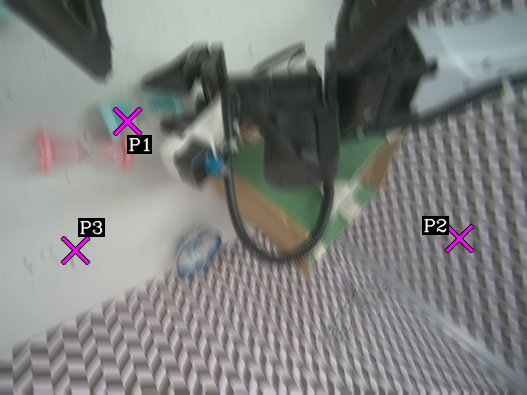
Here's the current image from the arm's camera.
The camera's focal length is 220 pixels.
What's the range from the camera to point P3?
approx. 32.8 centimeters
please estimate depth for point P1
approx. 24.9 centimeters
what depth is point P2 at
approx. 68.8 centimeters
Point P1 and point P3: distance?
approx. 23.5 centimeters
